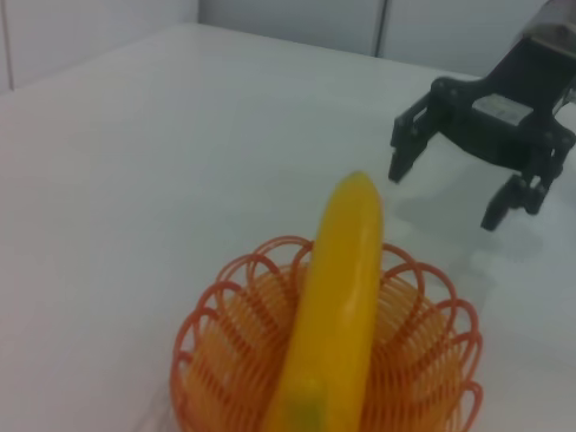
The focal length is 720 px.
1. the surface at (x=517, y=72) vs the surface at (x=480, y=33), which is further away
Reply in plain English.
Checking the surface at (x=517, y=72) against the surface at (x=480, y=33), the farther from the camera turns out to be the surface at (x=480, y=33).
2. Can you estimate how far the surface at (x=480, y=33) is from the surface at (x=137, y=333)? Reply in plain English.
The 3D distance between the surface at (x=137, y=333) and the surface at (x=480, y=33) comes to 65.9 centimeters.
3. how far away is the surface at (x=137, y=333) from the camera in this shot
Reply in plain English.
The surface at (x=137, y=333) appears at a camera distance of 37.1 centimeters.
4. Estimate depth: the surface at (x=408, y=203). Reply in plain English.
The depth of the surface at (x=408, y=203) is 53.2 centimeters.
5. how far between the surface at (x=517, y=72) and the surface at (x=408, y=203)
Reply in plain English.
The surface at (x=517, y=72) and the surface at (x=408, y=203) sit about 12.2 centimeters from each other.
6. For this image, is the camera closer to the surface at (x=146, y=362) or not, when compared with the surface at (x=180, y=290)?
yes
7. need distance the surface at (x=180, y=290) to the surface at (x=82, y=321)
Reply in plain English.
Straight-line distance, the surface at (x=180, y=290) to the surface at (x=82, y=321): 5.6 centimeters.
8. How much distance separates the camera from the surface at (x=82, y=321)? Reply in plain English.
The surface at (x=82, y=321) is at a depth of 37.6 centimeters.
